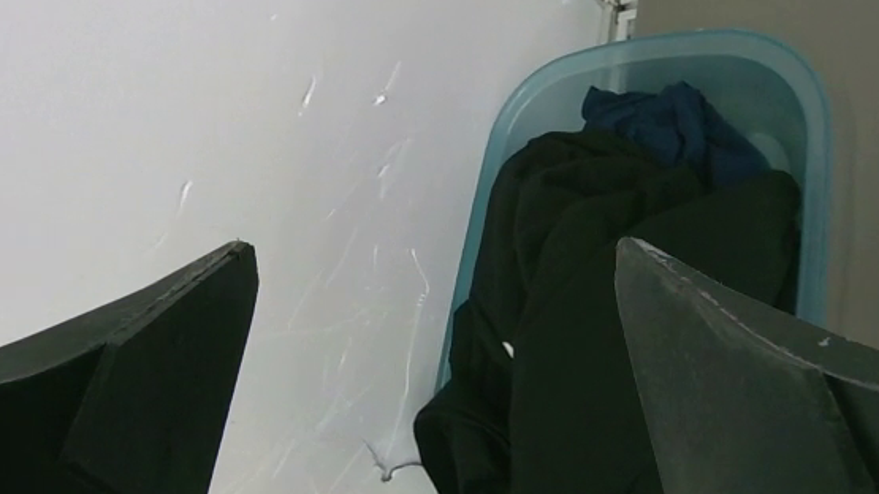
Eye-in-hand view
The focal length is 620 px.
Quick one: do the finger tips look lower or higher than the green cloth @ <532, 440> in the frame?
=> Higher.
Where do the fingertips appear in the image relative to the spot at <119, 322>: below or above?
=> Above.
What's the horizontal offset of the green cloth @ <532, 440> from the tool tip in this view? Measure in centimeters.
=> 6.0 cm right.
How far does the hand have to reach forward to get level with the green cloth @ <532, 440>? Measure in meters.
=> 0.034 m.
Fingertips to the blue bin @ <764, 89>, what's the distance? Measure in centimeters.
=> 32.8 cm.
